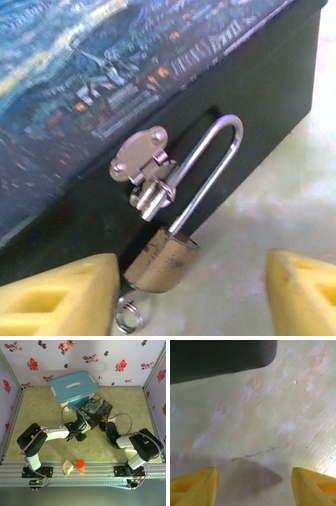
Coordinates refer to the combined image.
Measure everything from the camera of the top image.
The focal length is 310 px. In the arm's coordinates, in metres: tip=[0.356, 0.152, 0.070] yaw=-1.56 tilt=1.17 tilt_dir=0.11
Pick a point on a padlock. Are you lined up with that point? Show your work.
Padlock: pixel (159, 260)
Spot straight below the gripper: (223, 314)
Offset right in the picture ~ -0.020 m
Offset up in the picture ~ 0.015 m
Picture right, in the arm's axes = (cos(yaw), sin(yaw)) = (cos(-1.56), sin(-1.56)) = (0.011, -1.000)
Picture up, in the arm's axes = (-sin(yaw), cos(yaw)) = (1.000, 0.011)
Move = offset right * picture right + offset up * picture up = -0.020 * (0.011, -1.000) + 0.015 * (1.000, 0.011) = (0.015, 0.020) m
Goal = tip + move = (0.356, 0.152) + (0.015, 0.020) = (0.371, 0.172) m
Length of the move = sqrt(0.015**2 + 0.020**2) = 0.025 m
Lined up (within 0.02 m)? 0.025 >= 0.02, so no
